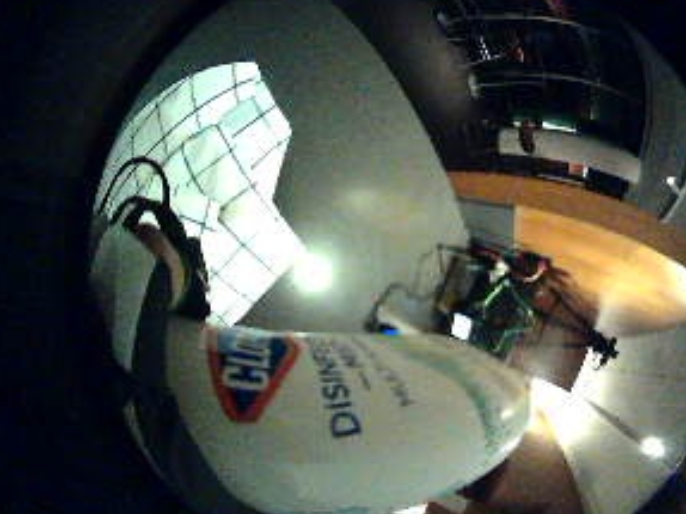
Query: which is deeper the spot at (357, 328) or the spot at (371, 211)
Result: the spot at (357, 328)
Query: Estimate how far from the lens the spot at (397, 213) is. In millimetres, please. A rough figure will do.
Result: about 385 mm
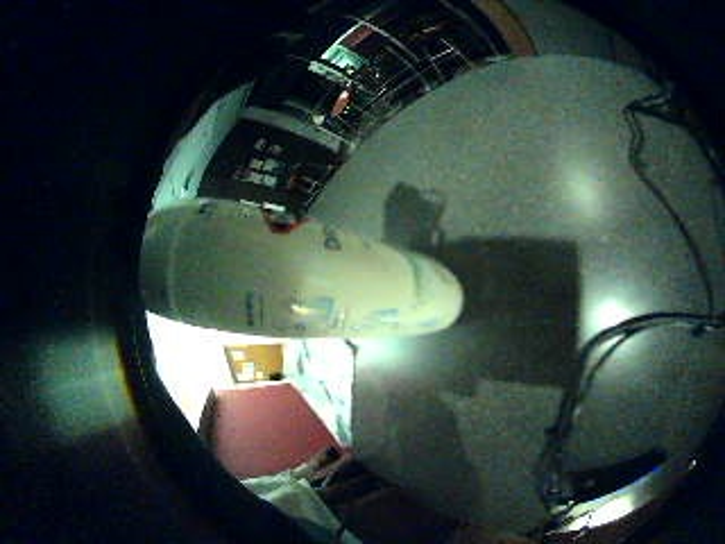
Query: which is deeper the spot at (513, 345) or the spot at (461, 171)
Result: the spot at (461, 171)
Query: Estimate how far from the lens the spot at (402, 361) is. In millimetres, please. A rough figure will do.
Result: about 168 mm
